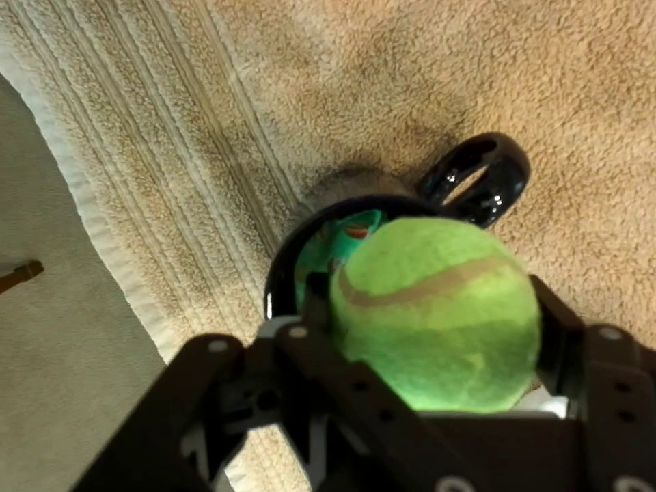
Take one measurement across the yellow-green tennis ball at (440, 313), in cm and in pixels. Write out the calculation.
Actual span ≈ 5.7 cm
Endpoints: (332, 310), (539, 317)
Apparent span = √((539 − 332)² + (317 − 310)²) = 207 px
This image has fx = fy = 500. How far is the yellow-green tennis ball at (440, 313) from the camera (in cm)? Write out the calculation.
Distance from the camera = focal length × actual span / apparent span = 500 × 5.7 / 207 = 13.8 cm
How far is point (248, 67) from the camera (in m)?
0.244
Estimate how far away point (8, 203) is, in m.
1.063
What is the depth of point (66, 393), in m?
1.178
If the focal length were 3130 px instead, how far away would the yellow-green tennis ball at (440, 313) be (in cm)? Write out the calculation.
Distance from the camera = focal length × actual span / apparent span = 3130 × 5.7 / 207 = 86.2 cm
